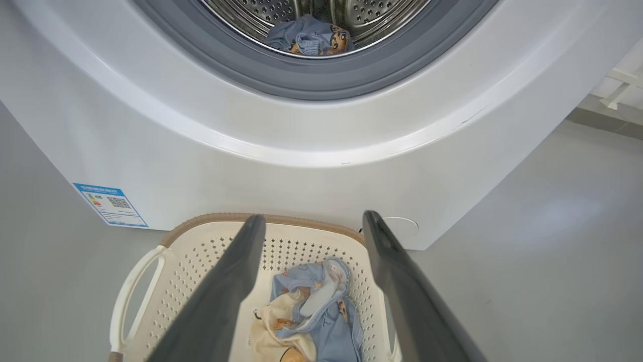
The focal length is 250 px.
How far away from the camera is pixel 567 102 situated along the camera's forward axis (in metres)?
0.23

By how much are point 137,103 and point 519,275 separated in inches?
27.28

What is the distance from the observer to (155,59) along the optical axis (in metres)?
0.24

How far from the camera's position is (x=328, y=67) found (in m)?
0.24

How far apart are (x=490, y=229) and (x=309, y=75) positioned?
53.6 cm

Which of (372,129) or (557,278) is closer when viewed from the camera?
(372,129)

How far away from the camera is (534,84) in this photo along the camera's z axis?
22.3cm

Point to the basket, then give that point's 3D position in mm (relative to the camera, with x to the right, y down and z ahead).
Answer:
(211, 251), at (-145, 104, 331)

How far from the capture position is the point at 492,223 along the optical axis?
552 millimetres

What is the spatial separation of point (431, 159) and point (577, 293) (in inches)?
19.91

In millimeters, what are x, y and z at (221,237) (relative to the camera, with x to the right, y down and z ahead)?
(-133, 86, 336)

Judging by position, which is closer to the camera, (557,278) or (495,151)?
(495,151)

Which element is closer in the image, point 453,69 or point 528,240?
point 453,69

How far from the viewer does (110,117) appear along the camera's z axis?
10.22 inches

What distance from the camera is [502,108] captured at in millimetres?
243

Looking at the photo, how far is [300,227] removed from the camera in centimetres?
37.3

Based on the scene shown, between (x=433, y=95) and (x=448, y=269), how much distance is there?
0.36m

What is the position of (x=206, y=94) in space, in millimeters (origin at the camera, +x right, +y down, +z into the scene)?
(-120, -86, 263)
